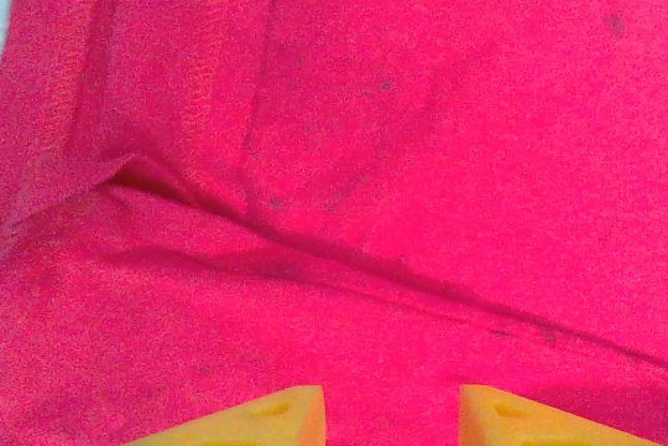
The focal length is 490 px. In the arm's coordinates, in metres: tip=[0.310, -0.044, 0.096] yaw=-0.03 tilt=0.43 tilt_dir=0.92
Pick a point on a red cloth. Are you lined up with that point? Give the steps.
Red cloth: at (391, 167)
Spot straight below the gripper: (335, 313)
Error right in the picture ~ 0.021 m
Error up in the picture ~ 0.049 m
Picture right, in the arm's axes = (cos(yaw), sin(yaw)) = (cos(-0.03), sin(-0.03)) = (1.000, -0.030)
Picture up, in the arm's axes = (-sin(yaw), cos(yaw)) = (0.030, 1.000)
Move = error right * picture right + error up * picture up = 0.021 * (1.000, -0.030) + 0.049 * (0.030, 1.000) = (0.022, 0.048) m
New position = tip + move = (0.310, -0.044) + (0.022, 0.048) = (0.332, 0.004) m
Distance to move = sqrt(0.022**2 + 0.048**2) = 0.053 m
Lined up (within 0.02 m)? 0.053 >= 0.02, so no
